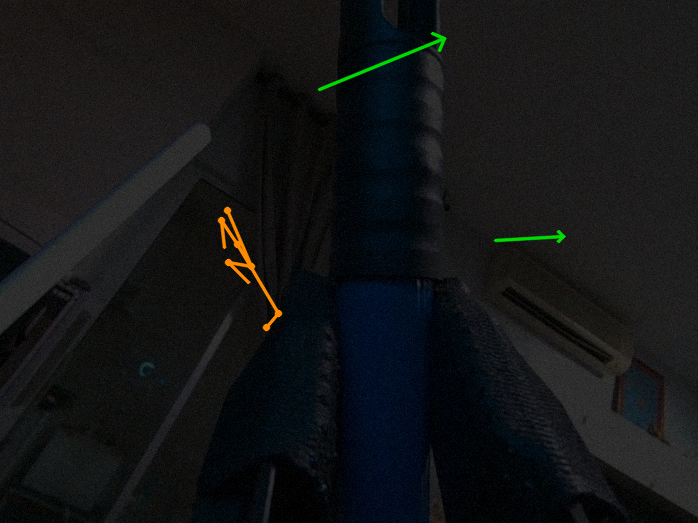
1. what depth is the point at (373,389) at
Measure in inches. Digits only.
3.0
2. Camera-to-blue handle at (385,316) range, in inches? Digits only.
3.2
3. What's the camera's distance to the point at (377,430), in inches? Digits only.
3.0
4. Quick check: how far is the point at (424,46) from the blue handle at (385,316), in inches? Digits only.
2.2
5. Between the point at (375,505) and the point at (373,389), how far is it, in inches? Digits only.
0.9
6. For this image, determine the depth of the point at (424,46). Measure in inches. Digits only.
3.5
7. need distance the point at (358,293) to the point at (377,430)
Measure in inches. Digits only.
1.0
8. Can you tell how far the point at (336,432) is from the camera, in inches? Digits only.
2.4
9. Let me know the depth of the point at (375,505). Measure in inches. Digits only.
3.1
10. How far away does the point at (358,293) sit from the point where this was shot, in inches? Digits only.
3.2
